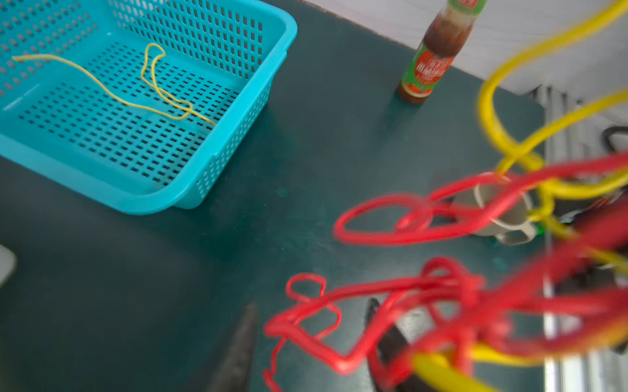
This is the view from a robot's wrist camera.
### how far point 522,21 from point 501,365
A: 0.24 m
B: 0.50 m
B: 0.50 m

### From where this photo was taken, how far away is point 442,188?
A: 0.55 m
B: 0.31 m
B: 0.31 m

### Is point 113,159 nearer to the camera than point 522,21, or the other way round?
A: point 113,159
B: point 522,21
A: point 113,159

